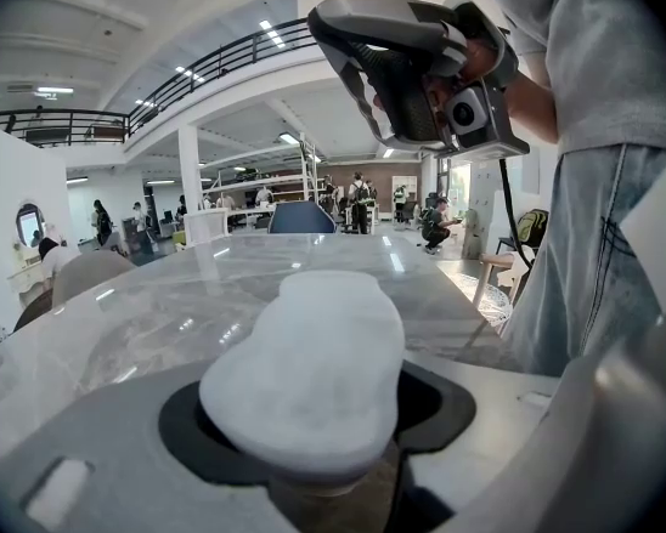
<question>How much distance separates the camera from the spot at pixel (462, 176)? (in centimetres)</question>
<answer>406.4 centimetres</answer>
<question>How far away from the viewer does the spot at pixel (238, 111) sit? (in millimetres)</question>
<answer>2471 millimetres</answer>
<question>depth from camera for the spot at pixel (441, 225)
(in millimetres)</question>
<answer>3408 millimetres</answer>
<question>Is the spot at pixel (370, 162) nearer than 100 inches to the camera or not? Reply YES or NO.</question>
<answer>NO</answer>
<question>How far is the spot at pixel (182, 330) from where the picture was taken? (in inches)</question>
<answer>6.3 inches</answer>
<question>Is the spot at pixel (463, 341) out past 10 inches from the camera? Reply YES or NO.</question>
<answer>NO</answer>
